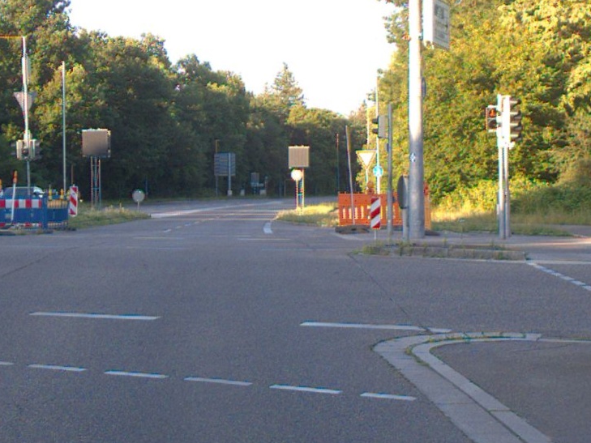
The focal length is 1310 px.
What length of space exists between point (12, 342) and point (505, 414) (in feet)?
16.9

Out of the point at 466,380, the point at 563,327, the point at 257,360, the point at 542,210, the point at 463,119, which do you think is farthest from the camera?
the point at 463,119

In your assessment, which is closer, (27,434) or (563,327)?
(27,434)

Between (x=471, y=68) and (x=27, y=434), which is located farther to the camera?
(x=471, y=68)

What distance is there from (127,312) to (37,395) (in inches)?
212

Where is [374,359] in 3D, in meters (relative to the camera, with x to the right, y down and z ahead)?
(0.65, 1.08, 10.81)

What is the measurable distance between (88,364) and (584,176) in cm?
4738

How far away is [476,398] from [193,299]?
7.04 metres

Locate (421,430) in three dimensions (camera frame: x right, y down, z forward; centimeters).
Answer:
(75, 119, 795)

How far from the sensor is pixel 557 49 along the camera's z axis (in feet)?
209

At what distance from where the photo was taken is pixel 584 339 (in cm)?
1218

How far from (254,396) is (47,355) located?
2669mm

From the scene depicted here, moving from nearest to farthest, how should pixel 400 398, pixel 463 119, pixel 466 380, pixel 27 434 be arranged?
pixel 27 434 < pixel 400 398 < pixel 466 380 < pixel 463 119

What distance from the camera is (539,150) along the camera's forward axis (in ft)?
199

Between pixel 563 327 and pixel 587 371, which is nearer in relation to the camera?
pixel 587 371

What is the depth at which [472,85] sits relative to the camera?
2416 inches

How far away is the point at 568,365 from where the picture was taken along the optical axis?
10.6 meters

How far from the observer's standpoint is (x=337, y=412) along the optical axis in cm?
849

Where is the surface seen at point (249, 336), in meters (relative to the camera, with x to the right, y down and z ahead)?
(-0.43, 1.02, 12.22)

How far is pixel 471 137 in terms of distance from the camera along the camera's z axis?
6165 centimetres

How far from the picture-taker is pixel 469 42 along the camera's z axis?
65.8 metres

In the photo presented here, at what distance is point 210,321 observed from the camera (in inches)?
532

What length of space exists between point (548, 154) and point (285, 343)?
165 ft
